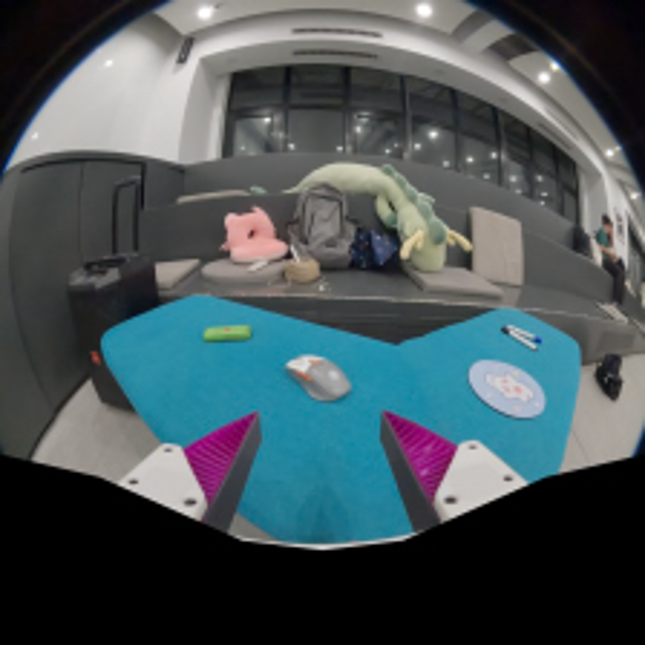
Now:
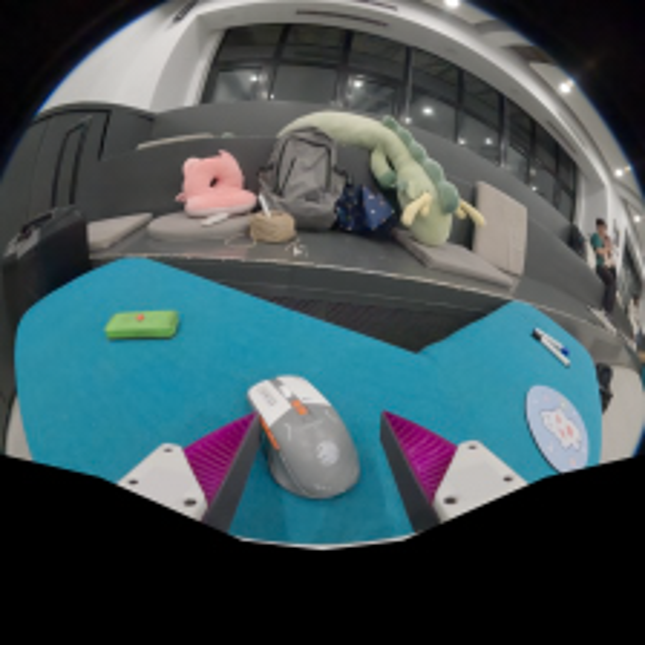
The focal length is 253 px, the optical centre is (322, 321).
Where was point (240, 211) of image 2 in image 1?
[275, 258]
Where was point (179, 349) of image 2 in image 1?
[254, 345]
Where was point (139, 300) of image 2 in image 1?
[218, 322]
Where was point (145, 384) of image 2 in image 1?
[237, 360]
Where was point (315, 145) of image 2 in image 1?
[329, 199]
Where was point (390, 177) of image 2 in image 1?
[392, 218]
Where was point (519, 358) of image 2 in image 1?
[480, 345]
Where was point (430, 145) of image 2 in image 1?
[427, 179]
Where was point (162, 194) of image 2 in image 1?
[208, 243]
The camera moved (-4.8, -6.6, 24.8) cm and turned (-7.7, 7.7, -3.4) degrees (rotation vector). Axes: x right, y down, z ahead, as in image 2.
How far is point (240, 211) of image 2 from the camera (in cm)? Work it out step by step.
Match in image 1: (275, 258)
Lens distortion: too large to triangulate
Estimated depth ~ 84.1 cm
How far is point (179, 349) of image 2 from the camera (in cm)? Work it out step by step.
Match in image 1: (254, 345)
Lens distortion: too large to triangulate
Estimated depth ~ 27.3 cm
